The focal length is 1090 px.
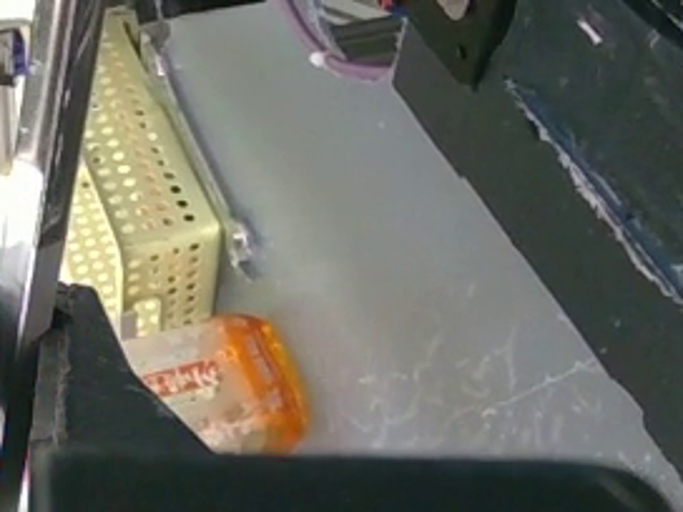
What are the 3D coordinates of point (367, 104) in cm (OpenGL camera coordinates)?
(1.1, 7.5, -54.9)

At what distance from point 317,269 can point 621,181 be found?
0.951 feet

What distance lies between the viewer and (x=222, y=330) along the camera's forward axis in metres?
0.747

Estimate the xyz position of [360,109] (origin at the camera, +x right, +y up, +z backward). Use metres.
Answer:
(0.008, 0.074, -0.558)

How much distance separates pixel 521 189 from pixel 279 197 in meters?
0.268

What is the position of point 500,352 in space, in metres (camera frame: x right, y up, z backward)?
(0.064, -0.040, -0.495)

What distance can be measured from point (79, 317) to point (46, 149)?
24 mm

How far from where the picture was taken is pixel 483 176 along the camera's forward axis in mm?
471

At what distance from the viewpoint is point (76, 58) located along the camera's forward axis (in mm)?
100

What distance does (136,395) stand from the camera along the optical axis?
0.323ft

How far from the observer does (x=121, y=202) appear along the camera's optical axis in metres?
0.799

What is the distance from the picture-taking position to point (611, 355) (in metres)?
0.424

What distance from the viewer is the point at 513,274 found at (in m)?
0.470

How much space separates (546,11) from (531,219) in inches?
3.21

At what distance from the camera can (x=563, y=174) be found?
1.384 ft

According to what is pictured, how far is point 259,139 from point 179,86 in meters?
0.154

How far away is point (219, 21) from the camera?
0.712 metres

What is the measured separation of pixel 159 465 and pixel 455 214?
1.538 ft
